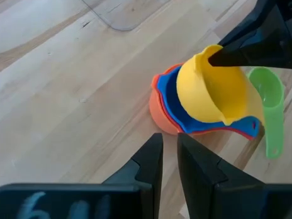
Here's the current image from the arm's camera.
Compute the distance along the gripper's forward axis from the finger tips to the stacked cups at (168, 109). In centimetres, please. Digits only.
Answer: 10.5
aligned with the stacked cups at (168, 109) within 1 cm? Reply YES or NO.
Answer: NO
